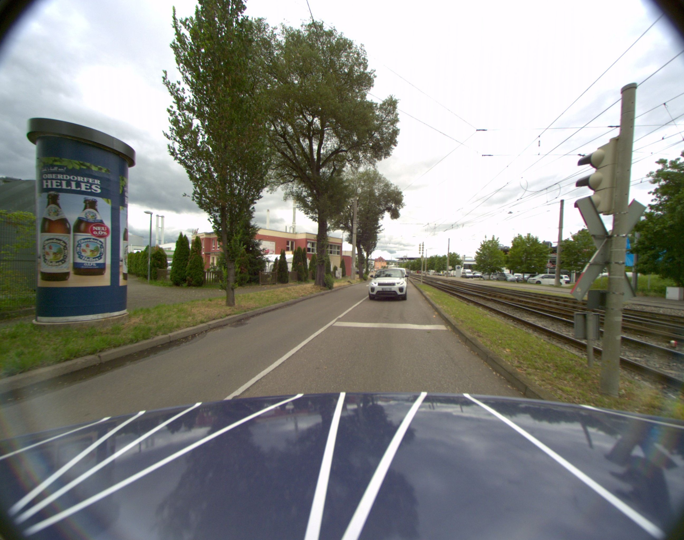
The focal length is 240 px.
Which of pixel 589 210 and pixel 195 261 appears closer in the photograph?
pixel 589 210

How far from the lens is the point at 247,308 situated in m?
8.90

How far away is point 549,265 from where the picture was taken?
31.3 metres

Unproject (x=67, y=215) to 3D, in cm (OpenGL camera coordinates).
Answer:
(-542, 111, -472)

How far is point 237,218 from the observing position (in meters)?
8.29

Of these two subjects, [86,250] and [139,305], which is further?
[139,305]

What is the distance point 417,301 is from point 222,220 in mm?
9287

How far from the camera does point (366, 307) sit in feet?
33.8

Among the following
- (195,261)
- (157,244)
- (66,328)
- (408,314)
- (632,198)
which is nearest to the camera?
(632,198)

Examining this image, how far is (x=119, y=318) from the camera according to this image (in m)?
5.56

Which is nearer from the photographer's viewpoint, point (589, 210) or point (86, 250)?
point (589, 210)

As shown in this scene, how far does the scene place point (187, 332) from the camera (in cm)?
600

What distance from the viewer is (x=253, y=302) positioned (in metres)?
10.6

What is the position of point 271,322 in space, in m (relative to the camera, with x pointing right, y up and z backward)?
(-2.36, -1.64, -7.89)

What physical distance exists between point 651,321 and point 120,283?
1731 centimetres

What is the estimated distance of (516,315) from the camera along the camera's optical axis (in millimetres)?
9754

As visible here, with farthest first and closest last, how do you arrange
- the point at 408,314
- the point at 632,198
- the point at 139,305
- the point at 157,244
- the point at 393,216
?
the point at 393,216, the point at 157,244, the point at 139,305, the point at 408,314, the point at 632,198

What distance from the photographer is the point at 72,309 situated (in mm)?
4797

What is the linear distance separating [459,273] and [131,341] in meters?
75.9

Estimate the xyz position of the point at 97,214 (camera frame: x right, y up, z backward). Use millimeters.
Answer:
(-5157, 1226, -5039)

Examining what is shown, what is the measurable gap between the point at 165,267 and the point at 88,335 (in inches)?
578

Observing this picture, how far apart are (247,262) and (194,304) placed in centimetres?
786

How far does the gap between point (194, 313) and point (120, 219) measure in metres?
3.26
